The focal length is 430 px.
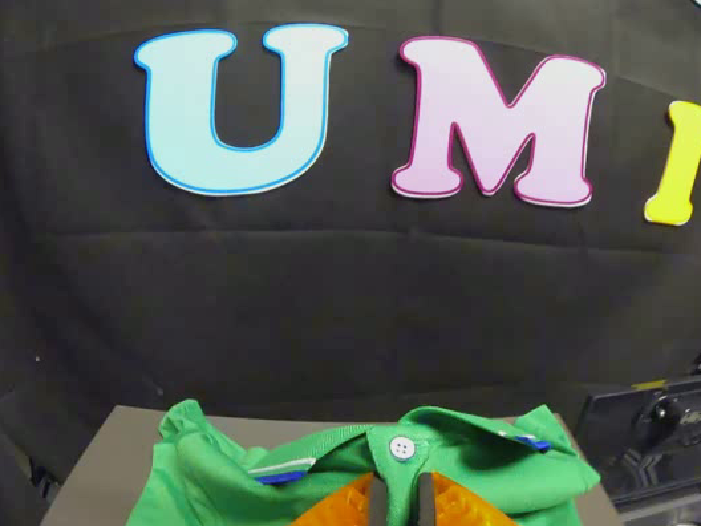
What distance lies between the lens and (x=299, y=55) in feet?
1.934

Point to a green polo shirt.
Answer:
(211, 512)

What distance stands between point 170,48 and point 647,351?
1.155 meters

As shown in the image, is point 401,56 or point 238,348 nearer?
point 401,56

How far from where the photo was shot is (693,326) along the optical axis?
78.8 cm

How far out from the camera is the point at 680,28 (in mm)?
576

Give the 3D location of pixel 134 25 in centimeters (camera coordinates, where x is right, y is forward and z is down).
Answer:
(-36.0, 53.2, -44.4)

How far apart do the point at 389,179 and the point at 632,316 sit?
602 millimetres

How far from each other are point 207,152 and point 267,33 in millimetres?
229

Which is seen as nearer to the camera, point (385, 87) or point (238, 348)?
point (385, 87)

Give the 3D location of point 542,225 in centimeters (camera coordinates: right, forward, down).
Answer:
(33.1, 70.5, -8.2)

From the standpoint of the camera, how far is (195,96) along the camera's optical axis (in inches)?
23.33

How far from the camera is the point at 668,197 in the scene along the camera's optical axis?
0.696m

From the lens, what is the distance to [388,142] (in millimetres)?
650

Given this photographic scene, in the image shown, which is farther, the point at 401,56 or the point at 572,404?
the point at 572,404

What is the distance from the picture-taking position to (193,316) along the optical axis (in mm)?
715

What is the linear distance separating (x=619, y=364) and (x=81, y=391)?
1.171 meters

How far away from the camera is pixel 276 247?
69.0 centimetres
